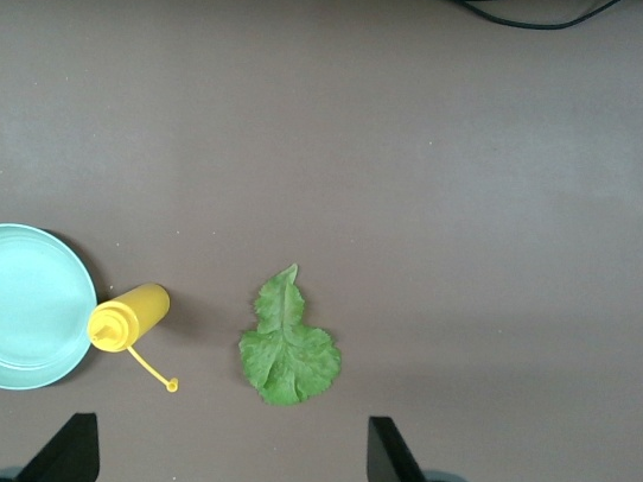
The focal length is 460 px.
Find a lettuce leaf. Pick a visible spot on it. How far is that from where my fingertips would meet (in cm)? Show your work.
Where the fingertips would meet: at (237, 426), depth ≈ 16.4 cm
Lettuce leaf: at (288, 353), depth ≈ 55.3 cm
Ahead = object depth - fingertip depth = 55.3 - 16.4 = 38.9 cm
Right of the fingertips ≈ 3.6 cm
Down from the fingertips ≈ 5.3 cm
Total distance = sqrt(ahead^2 + right^2 + down^2) = sqrt(38.9^2 + 3.6^2 + 5.3^2) = 39.4 cm
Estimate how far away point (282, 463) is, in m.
0.578
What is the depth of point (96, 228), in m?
0.551
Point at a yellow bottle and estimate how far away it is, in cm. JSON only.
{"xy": [128, 318], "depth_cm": 41.8}
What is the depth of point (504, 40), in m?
0.526
